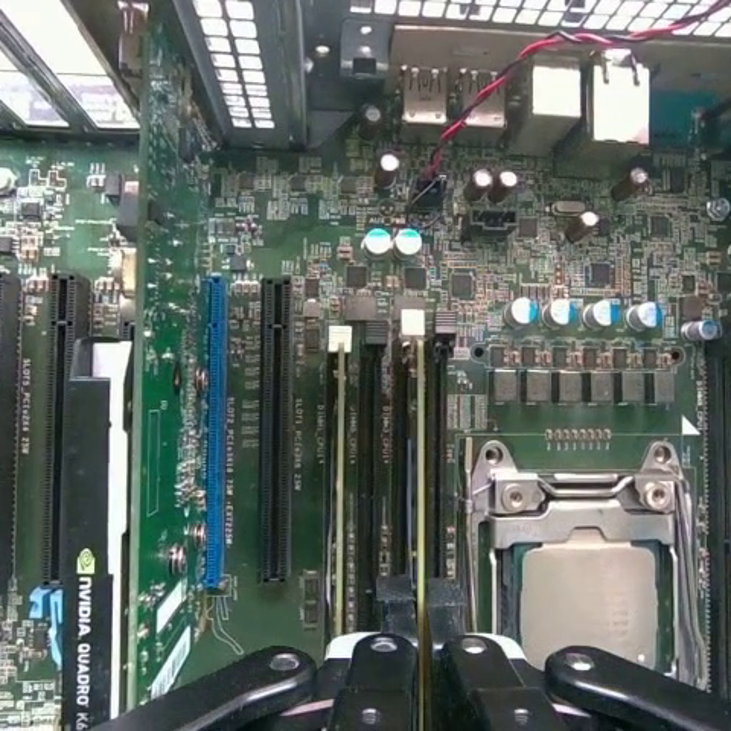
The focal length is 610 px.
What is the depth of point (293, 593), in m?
0.18
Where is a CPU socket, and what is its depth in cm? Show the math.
Pixel: (587, 596)
Opposite edges: (469, 561), (694, 563)
Apparent size = sqrt((694 - 469)^2 + (563 - 561)^2) = 225 px
Real size ≈ 7.3 cm
Depth = focal length * real size / apparent size = 610 * 7.3 / 225 = 19.8 cm
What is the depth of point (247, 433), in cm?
18.4
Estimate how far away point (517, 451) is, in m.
0.19
